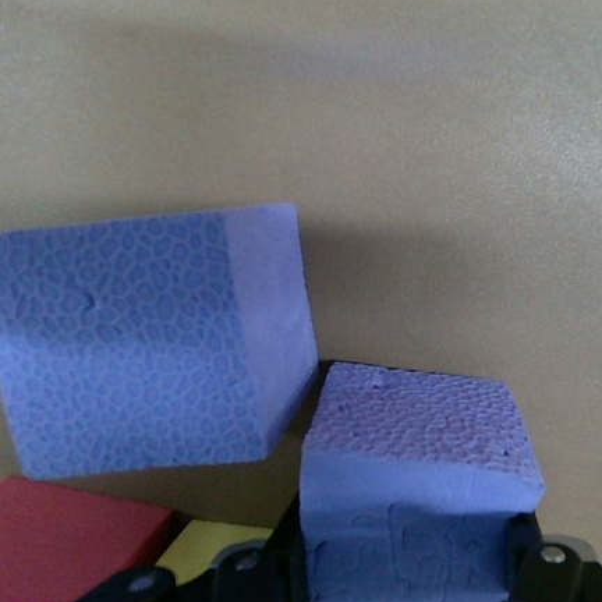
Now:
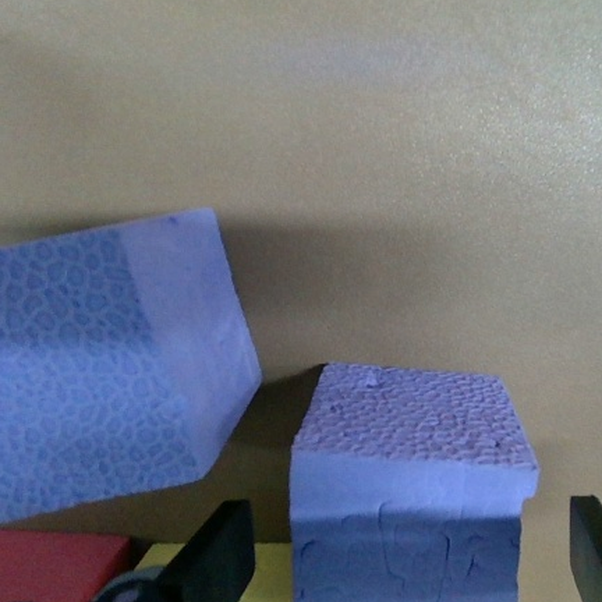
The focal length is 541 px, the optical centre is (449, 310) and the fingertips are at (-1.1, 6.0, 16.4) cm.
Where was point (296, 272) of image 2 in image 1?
[364, 274]
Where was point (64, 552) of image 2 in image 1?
[115, 517]
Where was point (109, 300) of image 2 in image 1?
[205, 278]
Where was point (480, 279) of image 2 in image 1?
[541, 300]
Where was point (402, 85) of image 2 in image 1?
[488, 106]
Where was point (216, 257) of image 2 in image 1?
[294, 250]
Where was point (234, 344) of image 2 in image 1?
[300, 335]
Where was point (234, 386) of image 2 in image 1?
[296, 375]
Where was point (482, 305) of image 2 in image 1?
[540, 327]
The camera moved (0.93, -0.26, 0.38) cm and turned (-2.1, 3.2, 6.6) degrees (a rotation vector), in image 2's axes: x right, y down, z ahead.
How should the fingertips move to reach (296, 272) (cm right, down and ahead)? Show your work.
Same point in image 1: (364, 274)
Lens distortion: small
Corrected for the turn = (364, 274) rotated by (2.1, -3.2, -6.6) degrees = (328, 265)
Shift in x = 328 - 296 = 32 px
Pixels from centre = 328 - 449 = -121 px
Depth = (focal length * move right - pixels from centre * move ahead) / shift = (541 * 0.93 - (-121) * 0.38) / 32 = (503.13 - (-45.98)) / 32 = 549.11 / 32 = 17.2 cm
Right of the camera = (x - centre x) * depth / focal length = (296 - 449) * 17.2 / 541 = -4.9 cm
Down from the camera = (y - centre y) * depth / focal length = (272 - 310) * 17.2 / 541 = -1.2 cm
Offset = (right, down, depth) - fingertips = (-4.9, -1.2, 17.2) - (-1.1, 6.0, 16.4) = (-3.8, -7.2, 0.8) cm
Between the fingers? no
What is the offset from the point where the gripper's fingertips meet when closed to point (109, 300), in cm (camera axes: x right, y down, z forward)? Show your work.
Same point in image 1: (205, 278)
Lens distortion: small
Corrected for the turn = (205, 278) rotated by (2.1, -3.2, -6.6) degrees = (164, 288)
Shift in x = 164 - 109 = 55 px
Pixels from centre = 164 - 449 = -285 px
Depth = (focal length * move right - pixels from centre * move ahead) / shift = (541 * 0.93 - (-285) * 0.38) / 55 = (503.13 - (-108.3)) / 55 = 611.43 / 55 = 11.1 cm
Right of the camera = (x - centre x) * depth / focal length = (109 - 449) * 11.1 / 541 = -7.0 cm
Down from the camera = (y - centre y) * depth / focal length = (300 - 310) * 11.1 / 541 = -0.2 cm
Offset = (right, down, depth) - fingertips = (-7.0, -0.2, 11.1) - (-1.1, 6.0, 16.4) = (-5.9, -6.2, -5.3) cm
Between the fingers? no
